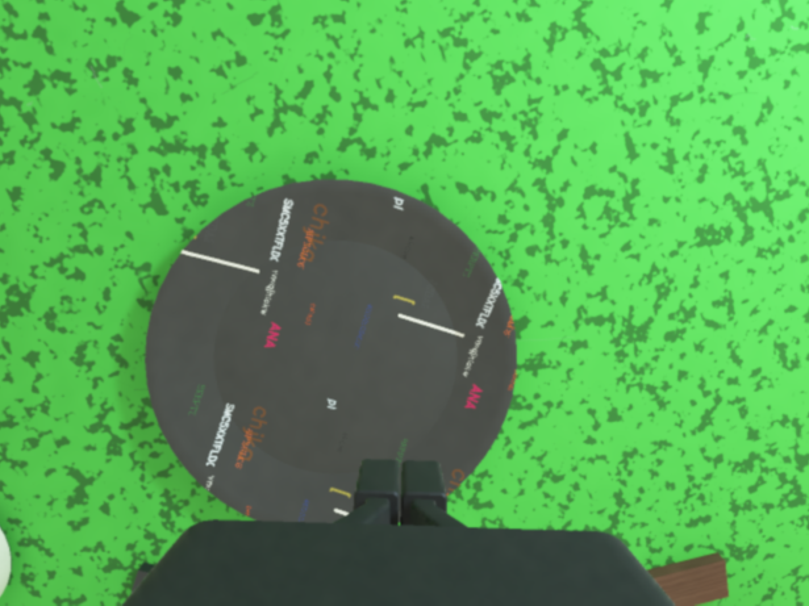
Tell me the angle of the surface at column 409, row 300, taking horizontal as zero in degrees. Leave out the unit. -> 0
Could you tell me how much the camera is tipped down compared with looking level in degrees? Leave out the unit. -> 79
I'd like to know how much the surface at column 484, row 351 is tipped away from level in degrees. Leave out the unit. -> 21
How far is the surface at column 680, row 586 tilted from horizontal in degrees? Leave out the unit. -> 0
